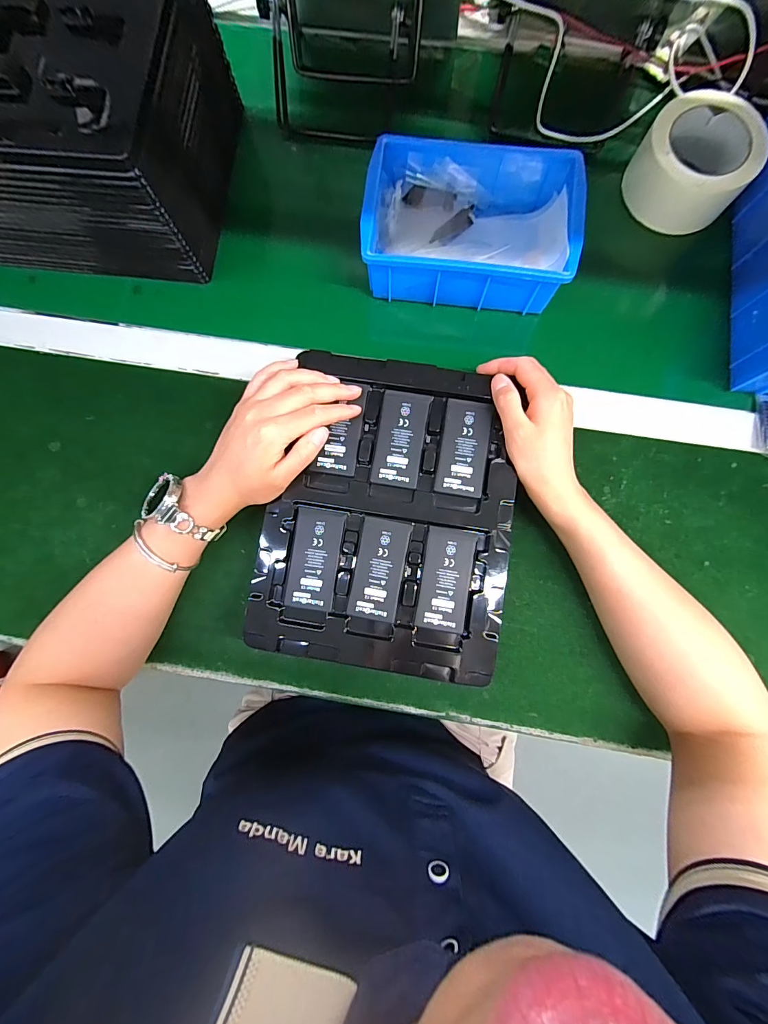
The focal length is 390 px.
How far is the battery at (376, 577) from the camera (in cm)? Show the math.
Endpoints: (388, 520), (369, 620)
Actual span ≈ 9.0 cm
Span in the image = √((388 - 369)² + (620 - 520)²) = 102 px
Depth = focal length · actual span / span in the image = 390 · 9.0 / 102 = 34.4 cm
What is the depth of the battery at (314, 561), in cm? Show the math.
Endpoints: (323, 509), (306, 610)
Actual span ≈ 9.2 cm
Span in the image = √((323 - 306)² + (610 - 509)²) = 102 px
Depth = focal length · actual span / span in the image = 390 · 9.2 / 102 = 35.2 cm
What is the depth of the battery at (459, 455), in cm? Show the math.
Endpoints: (471, 402), (456, 496)
Actual span ≈ 8.7 cm
Span in the image = √((471 - 456)² + (496 - 402)²) = 95 px
Depth = focal length · actual span / span in the image = 390 · 8.7 / 95 = 35.7 cm
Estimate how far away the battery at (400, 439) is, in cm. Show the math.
Endpoints: (408, 393), (392, 486)
Actual span ≈ 8.7 cm
Span in the image = √((408 - 392)² + (486 - 393)²) = 94 px
Depth = focal length · actual span / span in the image = 390 · 8.7 / 94 = 36.1 cm
